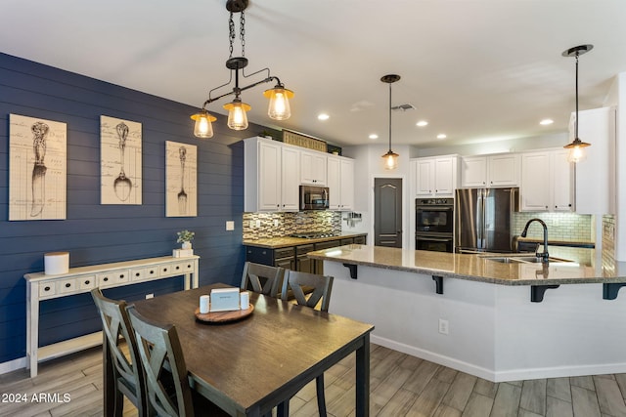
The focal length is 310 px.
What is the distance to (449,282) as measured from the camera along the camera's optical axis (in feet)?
8.84

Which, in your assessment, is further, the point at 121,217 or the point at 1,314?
the point at 121,217

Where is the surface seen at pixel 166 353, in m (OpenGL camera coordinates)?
(-0.58, -0.57, -1.24)

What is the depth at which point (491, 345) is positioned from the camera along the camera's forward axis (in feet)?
8.14

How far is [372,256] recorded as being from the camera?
3.11 m

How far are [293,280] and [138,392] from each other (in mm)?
1063

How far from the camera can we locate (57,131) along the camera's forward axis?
9.30 feet

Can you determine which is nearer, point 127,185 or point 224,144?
point 127,185

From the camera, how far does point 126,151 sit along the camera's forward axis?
3268 millimetres

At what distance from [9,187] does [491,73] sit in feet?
14.1

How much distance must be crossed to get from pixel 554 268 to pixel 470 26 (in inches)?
77.7

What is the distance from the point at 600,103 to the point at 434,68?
91.5 inches

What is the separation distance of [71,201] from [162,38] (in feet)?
5.80

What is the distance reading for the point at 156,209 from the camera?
3.54 m

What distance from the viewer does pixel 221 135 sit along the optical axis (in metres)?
4.19

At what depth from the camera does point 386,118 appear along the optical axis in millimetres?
4332

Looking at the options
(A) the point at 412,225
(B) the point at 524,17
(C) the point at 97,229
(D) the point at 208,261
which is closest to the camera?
(B) the point at 524,17

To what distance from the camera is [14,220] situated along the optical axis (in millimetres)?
2613

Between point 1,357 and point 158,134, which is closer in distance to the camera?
point 1,357

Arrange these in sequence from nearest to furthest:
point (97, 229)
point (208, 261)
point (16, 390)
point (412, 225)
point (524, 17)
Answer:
1. point (524, 17)
2. point (16, 390)
3. point (97, 229)
4. point (208, 261)
5. point (412, 225)

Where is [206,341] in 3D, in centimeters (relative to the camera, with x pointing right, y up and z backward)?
(-51, -64, -152)

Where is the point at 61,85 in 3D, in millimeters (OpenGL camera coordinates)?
(-2295, 1123, -2861)

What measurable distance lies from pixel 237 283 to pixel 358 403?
2.96 m
